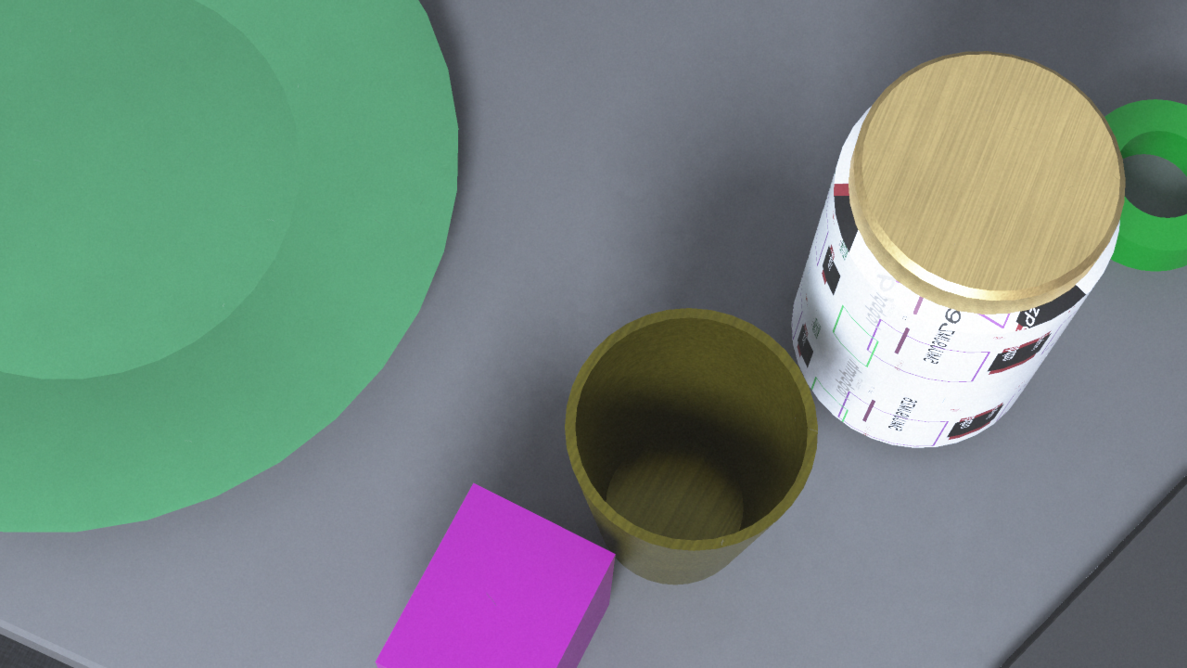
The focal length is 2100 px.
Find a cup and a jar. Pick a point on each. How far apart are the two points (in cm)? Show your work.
Cup: at (689, 440), depth: about 68.7 cm
Jar: at (955, 246), depth: about 57.0 cm
Gap in the image plane: about 8.9 cm
Depth gap = 68.7 - 57.0 = 11.7 cm
Distance = sqrt(gap in the image plane^2 + depth gap^2) = sqrt(8.9^2 + 11.7^2) = 14.7 cm
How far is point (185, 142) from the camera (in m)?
0.72
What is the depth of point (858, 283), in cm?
59.5
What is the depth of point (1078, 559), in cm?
68.1
